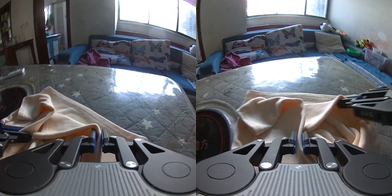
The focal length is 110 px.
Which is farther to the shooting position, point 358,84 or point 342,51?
point 342,51

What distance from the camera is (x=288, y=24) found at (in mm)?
1973

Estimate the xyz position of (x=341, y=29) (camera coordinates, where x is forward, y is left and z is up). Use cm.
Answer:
(216.9, -111.1, 168.4)

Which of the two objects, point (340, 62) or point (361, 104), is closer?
point (361, 104)

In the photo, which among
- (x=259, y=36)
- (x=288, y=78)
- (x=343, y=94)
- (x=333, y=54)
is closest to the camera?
(x=343, y=94)

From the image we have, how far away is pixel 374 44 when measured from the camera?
1.517 m

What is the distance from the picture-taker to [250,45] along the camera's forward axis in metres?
1.417

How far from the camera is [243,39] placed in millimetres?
1423

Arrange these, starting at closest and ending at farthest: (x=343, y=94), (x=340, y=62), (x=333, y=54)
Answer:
(x=343, y=94) < (x=340, y=62) < (x=333, y=54)

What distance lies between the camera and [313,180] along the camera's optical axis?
49mm

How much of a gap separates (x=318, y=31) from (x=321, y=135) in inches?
83.80

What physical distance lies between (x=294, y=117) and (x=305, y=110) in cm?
2.8

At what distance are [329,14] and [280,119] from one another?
127.48 inches

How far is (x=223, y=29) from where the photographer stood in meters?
1.252

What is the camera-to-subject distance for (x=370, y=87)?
1.159 feet

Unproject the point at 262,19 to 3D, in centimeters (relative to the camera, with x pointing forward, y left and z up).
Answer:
(190.2, 68.1, 169.4)

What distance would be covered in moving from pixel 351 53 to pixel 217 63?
6.733ft

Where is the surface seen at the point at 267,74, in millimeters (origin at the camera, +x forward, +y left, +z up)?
(379, 93, 84)

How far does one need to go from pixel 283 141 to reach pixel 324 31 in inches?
93.82

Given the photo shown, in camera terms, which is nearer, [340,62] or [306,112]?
[306,112]

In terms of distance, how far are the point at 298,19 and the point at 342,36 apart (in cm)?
109.2

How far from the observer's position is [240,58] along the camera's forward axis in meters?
1.187

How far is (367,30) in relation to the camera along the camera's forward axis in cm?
154.4
